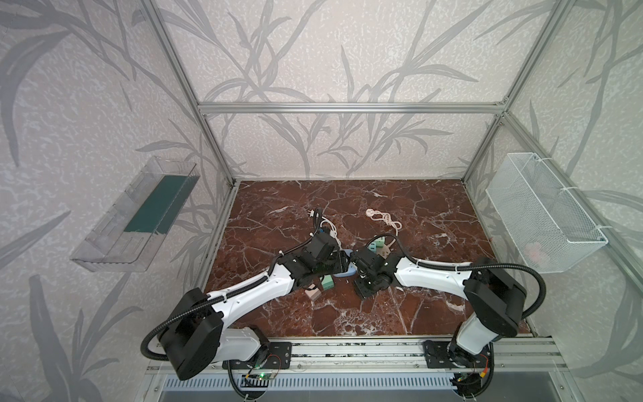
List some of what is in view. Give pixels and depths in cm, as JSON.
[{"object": "white wire mesh basket", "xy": [541, 233], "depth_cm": 80.1}, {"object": "pink power strip cable", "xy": [375, 215], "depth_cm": 109.4}]
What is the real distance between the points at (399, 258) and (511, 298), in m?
0.243
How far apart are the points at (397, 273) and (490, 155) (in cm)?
82.1
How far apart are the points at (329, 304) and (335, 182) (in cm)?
59.5
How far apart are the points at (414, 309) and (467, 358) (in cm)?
21.7
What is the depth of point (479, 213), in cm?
116.7
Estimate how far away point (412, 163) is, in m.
1.224
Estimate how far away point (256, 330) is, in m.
0.671
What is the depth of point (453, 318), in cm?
82.6
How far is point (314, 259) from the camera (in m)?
0.633
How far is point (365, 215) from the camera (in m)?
1.088
